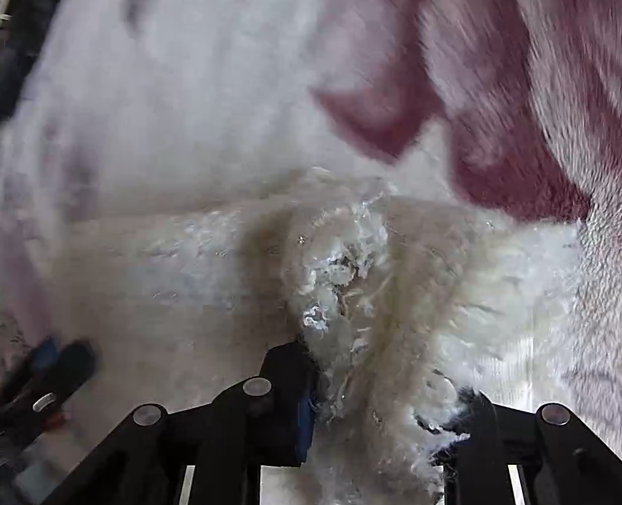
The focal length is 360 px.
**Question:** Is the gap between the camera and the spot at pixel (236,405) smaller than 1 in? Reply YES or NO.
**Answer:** NO

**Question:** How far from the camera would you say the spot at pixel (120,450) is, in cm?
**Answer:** It's 5.9 cm away.

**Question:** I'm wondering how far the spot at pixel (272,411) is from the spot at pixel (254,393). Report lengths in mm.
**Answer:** I get 6 mm.

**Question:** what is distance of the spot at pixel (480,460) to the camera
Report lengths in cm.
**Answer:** Roughly 5.4 cm from the viewpoint.

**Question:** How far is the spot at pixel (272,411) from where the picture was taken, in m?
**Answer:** 0.075 m.

